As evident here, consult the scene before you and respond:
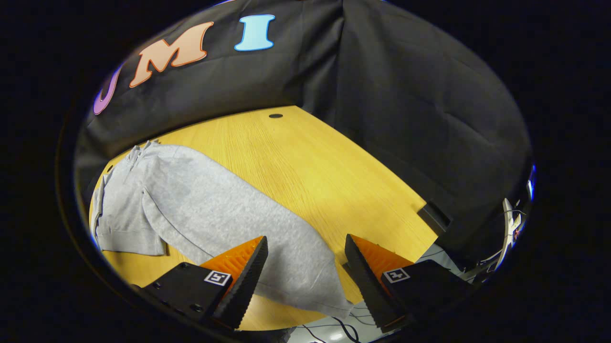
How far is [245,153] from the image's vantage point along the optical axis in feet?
1.250

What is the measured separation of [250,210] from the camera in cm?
21.5

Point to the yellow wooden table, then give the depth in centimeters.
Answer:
(306, 161), 35.6 centimeters

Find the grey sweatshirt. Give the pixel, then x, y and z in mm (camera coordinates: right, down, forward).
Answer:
(201, 205), at (-176, 56, 210)

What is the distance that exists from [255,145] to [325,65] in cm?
65.0

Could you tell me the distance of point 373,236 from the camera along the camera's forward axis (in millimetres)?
199

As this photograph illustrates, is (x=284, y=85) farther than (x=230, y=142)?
Yes

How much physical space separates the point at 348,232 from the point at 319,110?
786 millimetres

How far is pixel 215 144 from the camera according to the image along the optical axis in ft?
1.376

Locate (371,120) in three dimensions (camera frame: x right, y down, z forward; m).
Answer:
(0.331, -0.319, 0.688)

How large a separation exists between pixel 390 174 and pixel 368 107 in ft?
1.755

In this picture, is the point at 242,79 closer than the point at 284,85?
Yes

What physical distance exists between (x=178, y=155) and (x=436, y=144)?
36.34 inches

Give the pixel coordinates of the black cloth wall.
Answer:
(405,95)

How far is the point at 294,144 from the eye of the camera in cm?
41.9

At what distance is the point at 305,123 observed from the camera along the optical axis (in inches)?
21.57

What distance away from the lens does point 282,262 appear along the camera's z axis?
158mm

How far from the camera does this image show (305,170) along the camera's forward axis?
0.330m

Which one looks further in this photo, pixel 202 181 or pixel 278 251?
pixel 202 181

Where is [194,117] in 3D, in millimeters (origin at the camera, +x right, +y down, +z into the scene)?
(-510, -299, 511)

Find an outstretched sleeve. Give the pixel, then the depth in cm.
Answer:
[296, 271], 15.0 cm
